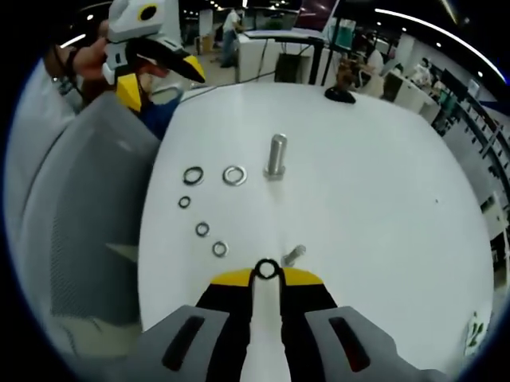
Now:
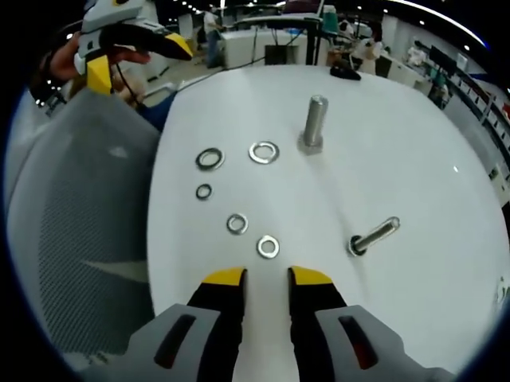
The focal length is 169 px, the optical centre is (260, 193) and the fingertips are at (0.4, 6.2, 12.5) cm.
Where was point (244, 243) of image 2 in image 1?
[205, 244]
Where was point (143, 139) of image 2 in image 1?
[145, 147]
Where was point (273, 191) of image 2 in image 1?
[234, 209]
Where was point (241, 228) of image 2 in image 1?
[205, 233]
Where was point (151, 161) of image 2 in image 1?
[150, 168]
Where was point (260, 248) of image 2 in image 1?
[215, 249]
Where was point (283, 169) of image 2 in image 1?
[246, 193]
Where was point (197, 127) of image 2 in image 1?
[189, 143]
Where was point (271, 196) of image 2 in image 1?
[231, 213]
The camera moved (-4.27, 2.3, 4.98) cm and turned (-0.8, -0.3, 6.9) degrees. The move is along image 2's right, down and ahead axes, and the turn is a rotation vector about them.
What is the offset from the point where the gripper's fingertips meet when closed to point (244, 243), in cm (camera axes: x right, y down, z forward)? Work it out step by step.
In image 1: (205, 244)
Lens distortion: too large to triangulate
Depth by eye ≈ 13.8 cm
Right of the camera = (x - centre x) * depth / focal length = (244 - 260) * 13.8 / 169 = -1.3 cm
Down from the camera = (y - centre y) * depth / focal length = (243 - 193) * 13.8 / 169 = 4.1 cm
From the fingertips = (right, down, depth) - fingertips = (-1.3, 4.1, 13.8) - (0.4, 6.2, 12.5) = (-1.7, -2.1, 1.3) cm
Between the fingers? no
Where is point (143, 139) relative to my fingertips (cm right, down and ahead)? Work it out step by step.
In image 1: (145, 147)
Lens distortion: too large to triangulate
Depth by eye ≈ 21.7 cm
Right of the camera ≈ -19.3 cm
Down from the camera ≈ -8.9 cm
From the fingertips = (right, down, depth) - fingertips = (-19.3, -8.9, 21.7) - (0.4, 6.2, 12.5) = (-19.7, -15.1, 9.2) cm
Between the fingers? no
